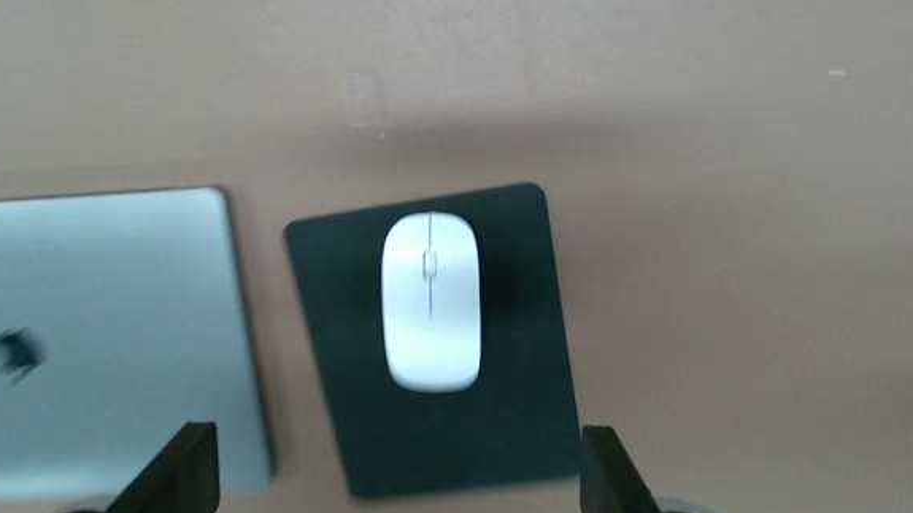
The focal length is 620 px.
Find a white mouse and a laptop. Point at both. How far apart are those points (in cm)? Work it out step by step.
White mouse: at (429, 254), depth ≈ 35.9 cm
Laptop: at (88, 326), depth ≈ 39.2 cm
Offset across the image ≈ 22.5 cm
Depth offset = 39.2 - 35.9 = 3.3 cm
Straight-line distance = √(offset across the image² + depth offset²) = √(22.5² + 3.3²) = 22.7 cm
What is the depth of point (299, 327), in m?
0.397
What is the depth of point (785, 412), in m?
0.389
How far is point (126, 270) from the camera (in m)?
0.381
